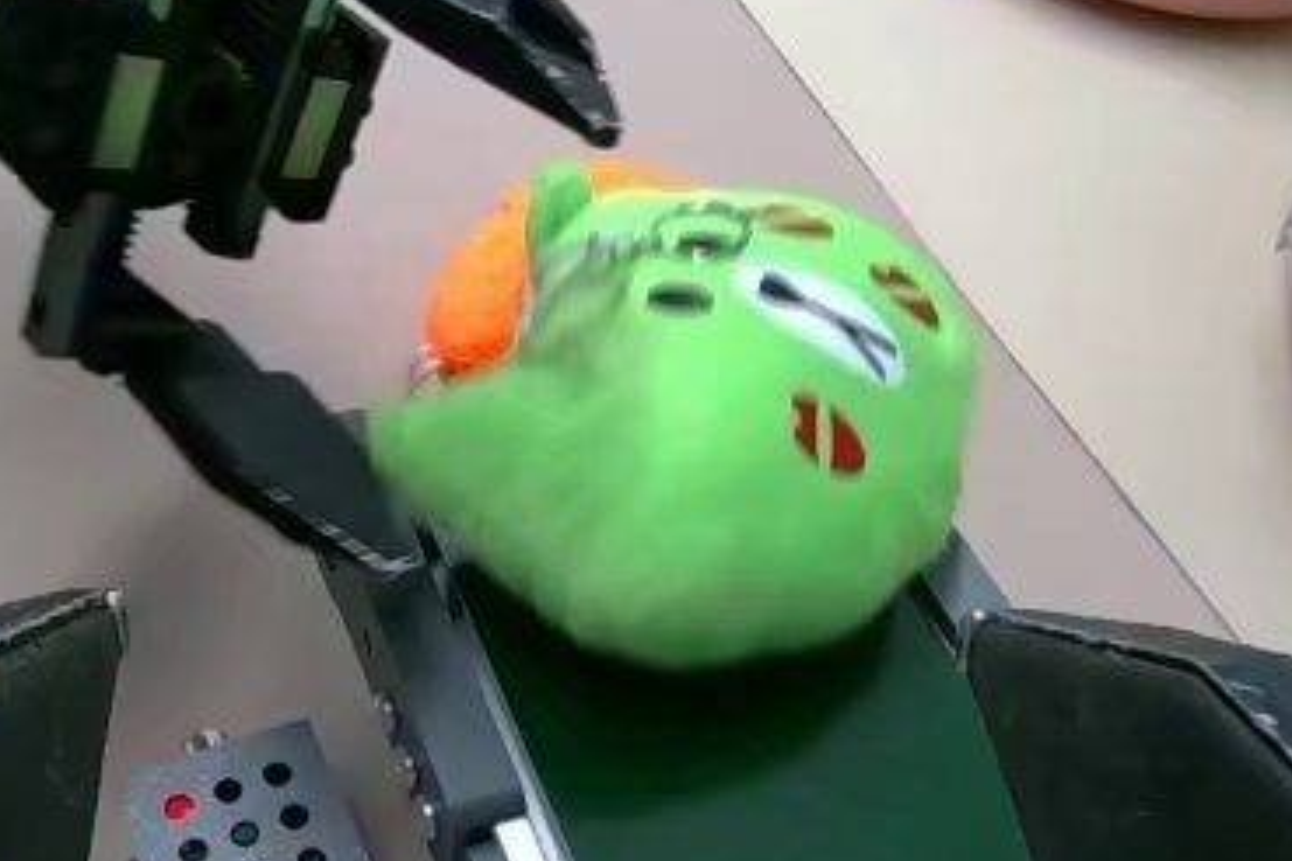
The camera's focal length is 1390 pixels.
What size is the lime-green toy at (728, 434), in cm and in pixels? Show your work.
Real size ≈ 8.2 cm
Edges: (534, 296), (916, 568)
Apparent size = √((916 - 534)² + (568 - 296)²) = 469 px
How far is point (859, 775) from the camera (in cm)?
23.4
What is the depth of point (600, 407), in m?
0.222
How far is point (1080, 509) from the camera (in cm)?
35.6
